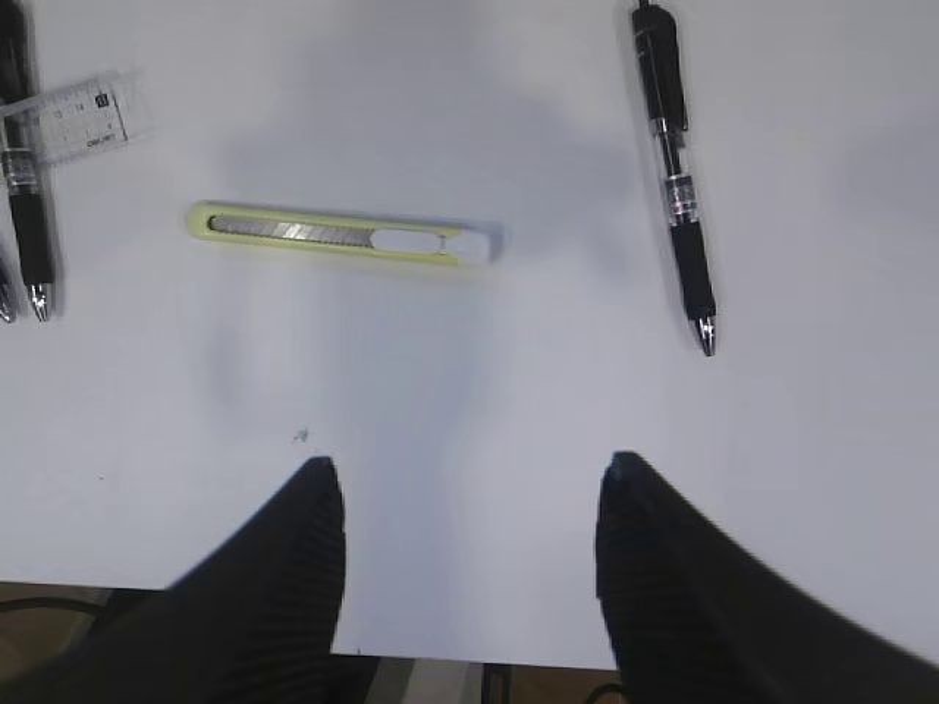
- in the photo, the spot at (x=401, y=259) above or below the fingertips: above
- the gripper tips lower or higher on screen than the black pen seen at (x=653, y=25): lower
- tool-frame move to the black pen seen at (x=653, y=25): right: 76 millimetres, up: 63 millimetres, forward: 198 millimetres
